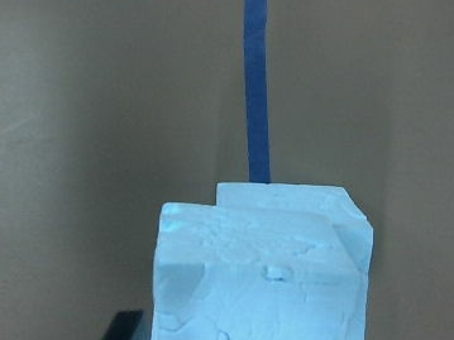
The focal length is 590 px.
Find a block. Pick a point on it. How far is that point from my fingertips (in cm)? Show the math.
Where the fingertips would meet: at (322, 321), depth: about 16.0 cm
Block: at (254, 286), depth: about 19.5 cm
Forward = object depth - fingertip depth = 19.5 - 16.0 = 3.5 cm
Right of the fingertips: about -2.0 cm
Down from the fingertips: about 0.1 cm
Total distance = sqrt(forward^2 + right^2 + down^2) = sqrt(3.5^2 + (-2.0)^2 + 0.1^2) = 4.0 cm
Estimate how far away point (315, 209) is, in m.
0.28
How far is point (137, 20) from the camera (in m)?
0.28
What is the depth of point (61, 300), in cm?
30.0
